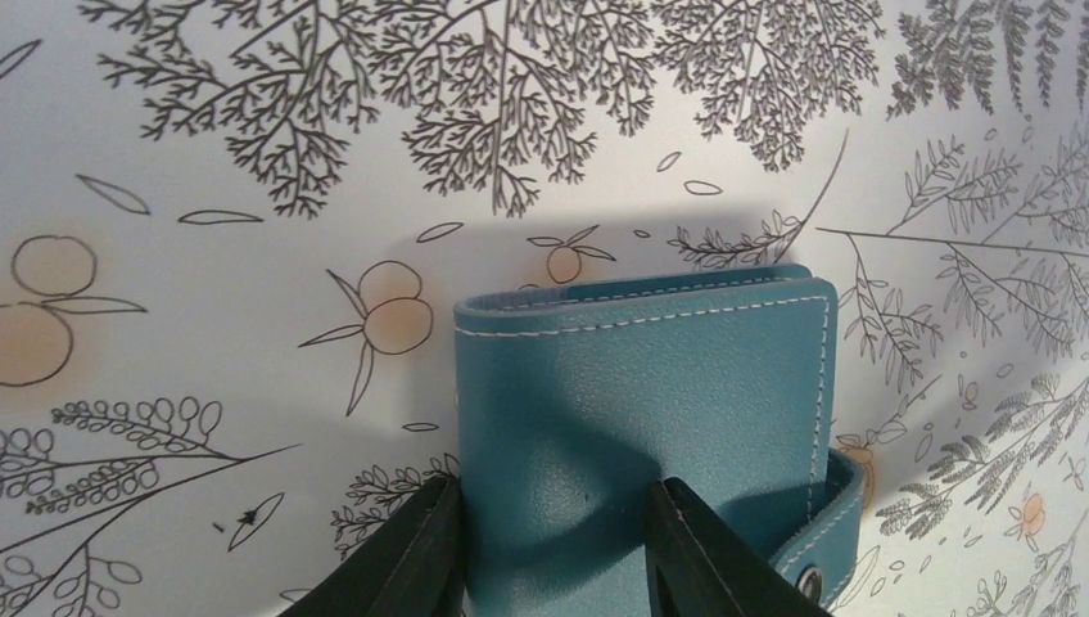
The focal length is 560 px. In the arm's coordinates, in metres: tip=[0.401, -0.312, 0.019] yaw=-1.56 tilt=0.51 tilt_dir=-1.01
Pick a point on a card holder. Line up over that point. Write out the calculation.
Card holder: pixel (641, 379)
Where the gripper would land: (557, 508)
Error right in the picture ≈ 0.010 m
Error up in the picture ≈ 0.024 m
Picture right, in the arm's axes = (cos(yaw), sin(yaw)) = (cos(-1.56), sin(-1.56)) = (0.011, -1.000)
Picture up, in the arm's axes = (-sin(yaw), cos(yaw)) = (1.000, 0.011)
Move = error right · picture right + error up · picture up = 0.010 · (0.011, -1.000) + 0.024 · (1.000, 0.011) = (0.024, -0.010) m
New position = tip + move = (0.401, -0.312) + (0.024, -0.010) = (0.425, -0.322) m
Length of the move = √(0.024² + (-0.010)²) = 0.026 m
Lined up to begin with (within 0.02 m)? 0.026 ≥ 0.02, so no
